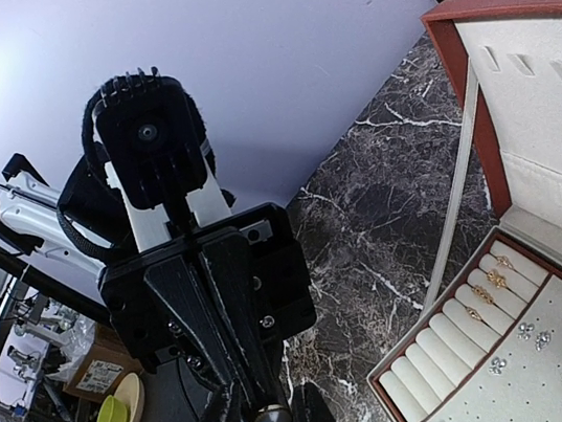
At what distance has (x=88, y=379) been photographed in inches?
28.67

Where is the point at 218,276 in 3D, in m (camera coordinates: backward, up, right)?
(-0.134, -0.025, -0.024)

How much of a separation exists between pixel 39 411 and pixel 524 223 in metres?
3.814

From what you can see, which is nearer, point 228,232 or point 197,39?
point 228,232

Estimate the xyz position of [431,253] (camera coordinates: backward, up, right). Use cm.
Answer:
(-36.3, -4.6, 16.3)

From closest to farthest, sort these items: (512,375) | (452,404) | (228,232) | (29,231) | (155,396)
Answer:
1. (228,232)
2. (512,375)
3. (452,404)
4. (29,231)
5. (155,396)

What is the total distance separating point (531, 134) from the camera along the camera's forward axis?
0.184 meters

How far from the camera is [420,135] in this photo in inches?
18.80

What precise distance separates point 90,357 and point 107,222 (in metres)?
0.688

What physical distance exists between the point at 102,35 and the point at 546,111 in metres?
0.632

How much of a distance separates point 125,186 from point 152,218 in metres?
0.036

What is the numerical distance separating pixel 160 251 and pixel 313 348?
0.316 meters

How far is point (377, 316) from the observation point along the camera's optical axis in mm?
374

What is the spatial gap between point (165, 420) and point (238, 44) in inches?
27.87

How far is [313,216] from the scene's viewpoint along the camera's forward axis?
58.8cm

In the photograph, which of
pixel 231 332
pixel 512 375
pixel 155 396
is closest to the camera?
pixel 231 332

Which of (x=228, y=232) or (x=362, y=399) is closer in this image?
(x=228, y=232)

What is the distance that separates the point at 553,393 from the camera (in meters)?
0.152

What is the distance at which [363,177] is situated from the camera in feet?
1.752

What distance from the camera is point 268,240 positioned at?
183 mm

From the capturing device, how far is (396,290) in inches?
14.74

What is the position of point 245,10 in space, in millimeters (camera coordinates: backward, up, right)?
(-572, 358, -60)

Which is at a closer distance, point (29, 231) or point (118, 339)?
point (29, 231)
